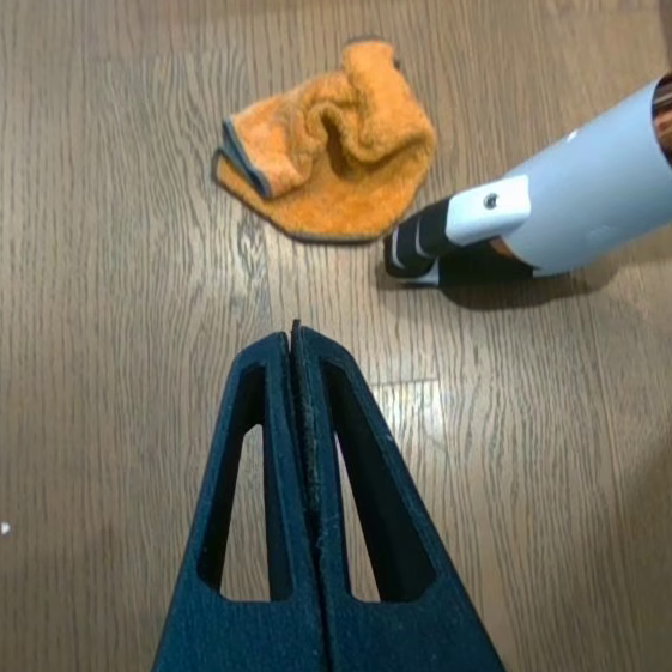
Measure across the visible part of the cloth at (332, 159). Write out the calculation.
Physical span ≈ 15.2 cm
Edges: (252, 210), (422, 105)
Apparent span = √((422 − 252)² + (210 − 105)²) = 200 px
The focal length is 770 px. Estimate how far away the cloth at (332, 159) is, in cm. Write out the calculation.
Depth = focal length × physical span ÷ apparent span = 770 × 15.2 ÷ 200 = 58.5 cm
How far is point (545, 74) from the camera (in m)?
0.65
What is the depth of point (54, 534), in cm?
59.9
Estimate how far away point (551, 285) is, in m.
0.62
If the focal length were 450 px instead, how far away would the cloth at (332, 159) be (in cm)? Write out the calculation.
Depth = focal length × physical span ÷ apparent span = 450 × 15.2 ÷ 200 = 34.2 cm
